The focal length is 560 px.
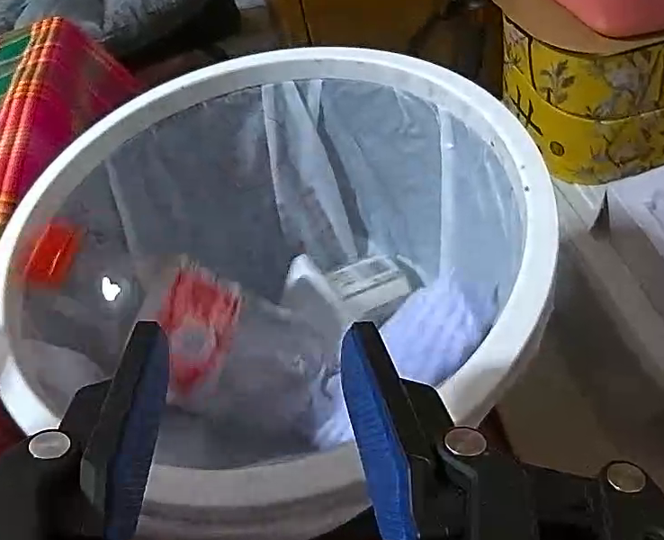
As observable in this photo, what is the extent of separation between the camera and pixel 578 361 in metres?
0.470

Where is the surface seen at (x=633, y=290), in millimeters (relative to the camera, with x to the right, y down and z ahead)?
(287, 27, 470)

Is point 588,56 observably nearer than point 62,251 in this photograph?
No

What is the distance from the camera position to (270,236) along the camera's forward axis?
0.347m

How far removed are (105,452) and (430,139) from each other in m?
0.234

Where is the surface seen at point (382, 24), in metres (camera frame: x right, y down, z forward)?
(0.064, -0.274, 0.584)

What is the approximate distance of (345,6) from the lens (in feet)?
1.836

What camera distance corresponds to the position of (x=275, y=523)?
140 millimetres

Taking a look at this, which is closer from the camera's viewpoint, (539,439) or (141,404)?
(141,404)

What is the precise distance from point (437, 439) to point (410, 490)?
0.012 meters

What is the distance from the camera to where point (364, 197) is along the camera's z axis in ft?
1.121

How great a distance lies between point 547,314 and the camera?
0.168 m

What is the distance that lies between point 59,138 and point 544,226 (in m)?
0.303

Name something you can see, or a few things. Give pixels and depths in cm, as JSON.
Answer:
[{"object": "white bin", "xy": [524, 182], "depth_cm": 19.9}]

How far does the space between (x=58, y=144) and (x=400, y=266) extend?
0.781ft

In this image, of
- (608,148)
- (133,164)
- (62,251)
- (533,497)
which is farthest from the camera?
(608,148)

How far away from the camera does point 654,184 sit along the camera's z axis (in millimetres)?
484

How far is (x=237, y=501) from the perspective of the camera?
14.0cm
